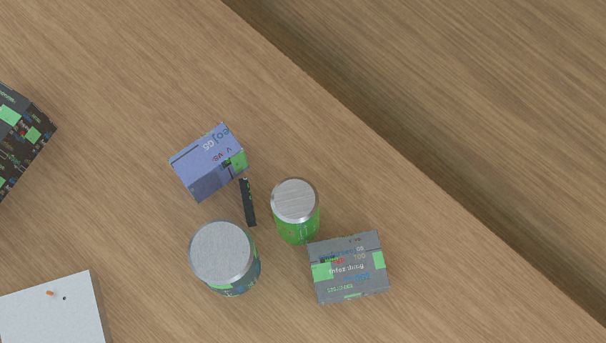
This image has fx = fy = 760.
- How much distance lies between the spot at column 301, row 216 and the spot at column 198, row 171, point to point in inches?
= 5.8
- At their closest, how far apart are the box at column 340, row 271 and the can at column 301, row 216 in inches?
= 0.3
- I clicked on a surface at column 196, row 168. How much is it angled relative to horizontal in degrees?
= 0
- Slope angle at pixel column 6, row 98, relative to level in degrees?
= 0
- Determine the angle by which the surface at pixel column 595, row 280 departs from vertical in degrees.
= 0
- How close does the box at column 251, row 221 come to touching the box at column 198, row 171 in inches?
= 0.5
